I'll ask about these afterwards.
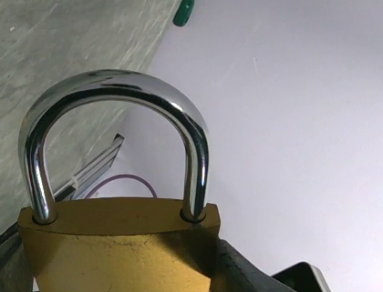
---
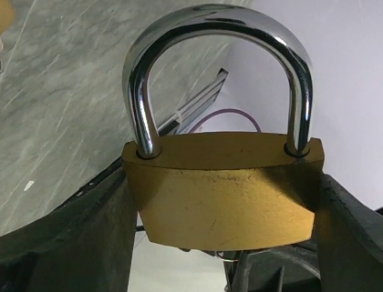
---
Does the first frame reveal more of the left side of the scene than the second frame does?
No.

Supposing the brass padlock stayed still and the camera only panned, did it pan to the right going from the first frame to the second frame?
No.

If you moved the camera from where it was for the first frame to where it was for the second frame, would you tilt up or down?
Down.

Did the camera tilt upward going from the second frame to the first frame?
Yes.

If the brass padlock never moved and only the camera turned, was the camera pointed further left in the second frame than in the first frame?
Yes.

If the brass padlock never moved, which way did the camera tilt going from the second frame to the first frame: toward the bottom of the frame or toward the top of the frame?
Toward the top of the frame.

